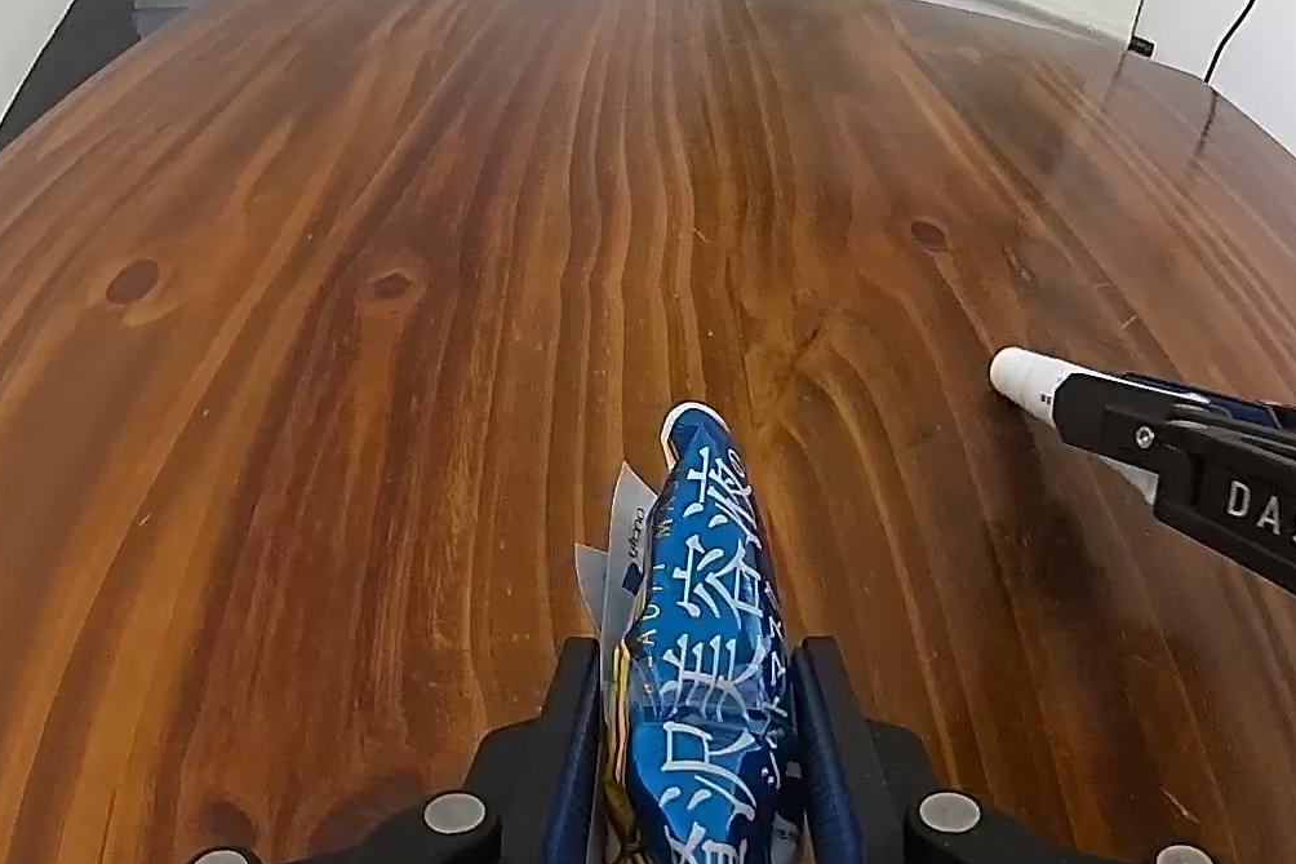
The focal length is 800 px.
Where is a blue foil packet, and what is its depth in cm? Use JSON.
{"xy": [701, 735], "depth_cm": 9.2}
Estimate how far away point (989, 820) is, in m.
0.07
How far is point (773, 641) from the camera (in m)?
0.10
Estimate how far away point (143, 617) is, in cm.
15.7
